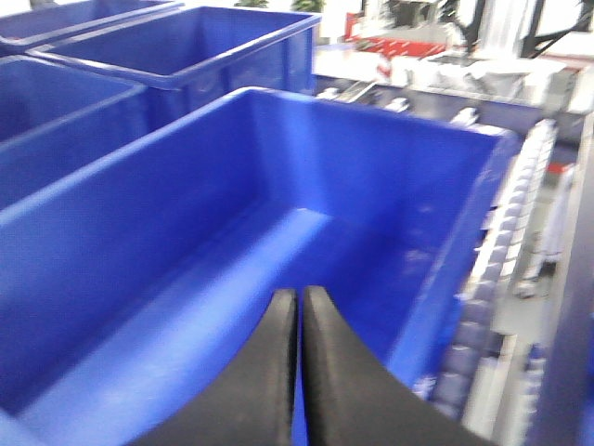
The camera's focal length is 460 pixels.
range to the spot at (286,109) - 598 millimeters
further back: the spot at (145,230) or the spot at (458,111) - the spot at (458,111)
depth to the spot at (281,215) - 663 millimeters
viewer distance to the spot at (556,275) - 526 millimeters
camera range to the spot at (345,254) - 588 millimeters
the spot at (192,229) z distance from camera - 583 millimeters
